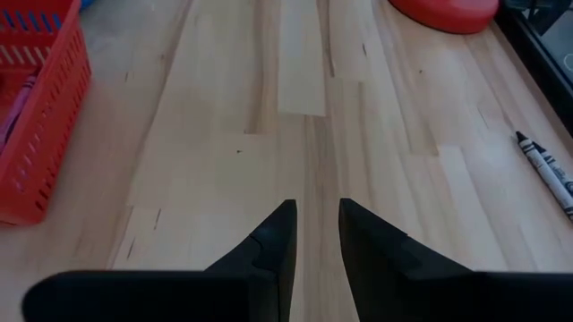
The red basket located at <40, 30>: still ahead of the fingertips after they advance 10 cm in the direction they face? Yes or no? yes
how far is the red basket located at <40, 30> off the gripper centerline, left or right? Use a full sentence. Lining my fingers up with the red basket located at <40, 30> takes a sideways move of 18.4 cm to the left.
